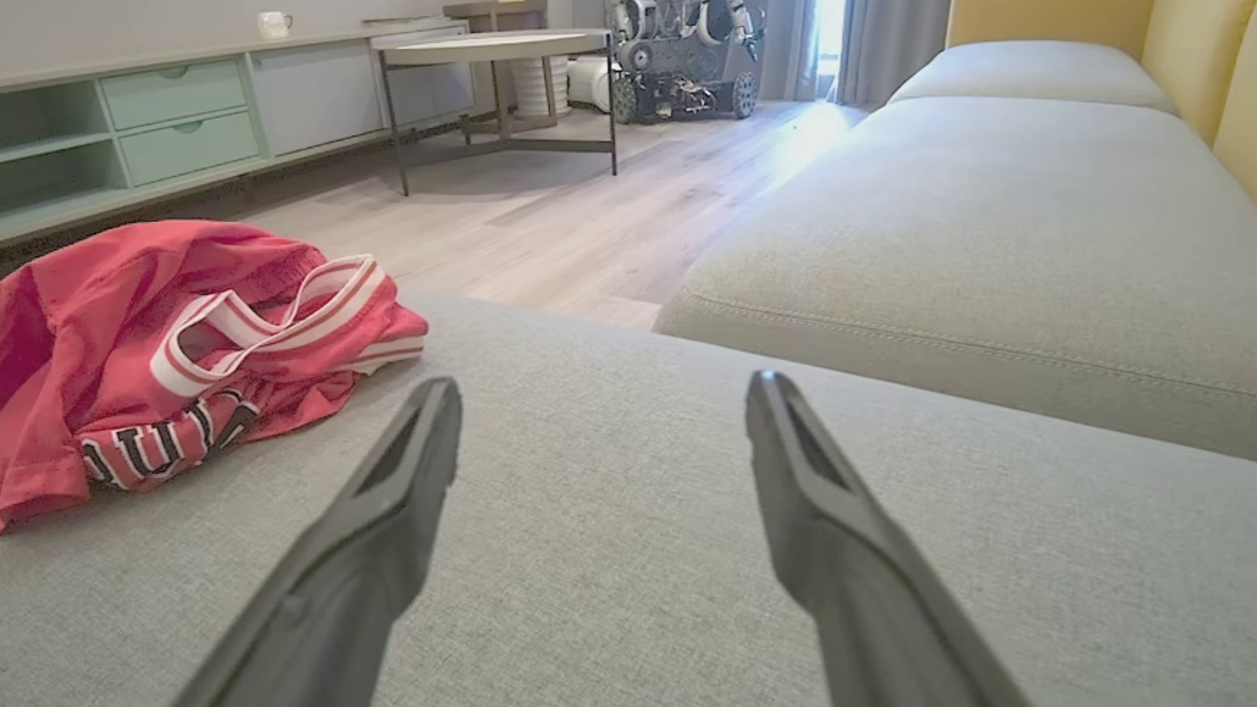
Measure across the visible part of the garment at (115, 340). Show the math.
Real size ~ 13.7 cm
Edges: (76, 243), (170, 477)
Size in pixels = sqrt((170 - 76)**2 + (477 - 243)**2) = 252 px
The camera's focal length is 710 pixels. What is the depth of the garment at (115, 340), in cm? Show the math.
Depth = focal length * real size / size in pixels = 710 * 13.7 / 252 = 38.6 cm
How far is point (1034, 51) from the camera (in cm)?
203.8
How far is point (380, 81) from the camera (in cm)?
258.3
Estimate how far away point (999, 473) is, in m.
0.33
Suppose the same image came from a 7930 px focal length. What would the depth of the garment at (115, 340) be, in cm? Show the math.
Depth = focal length * real size / size in pixels = 7930 * 13.7 / 252 = 431.1 cm
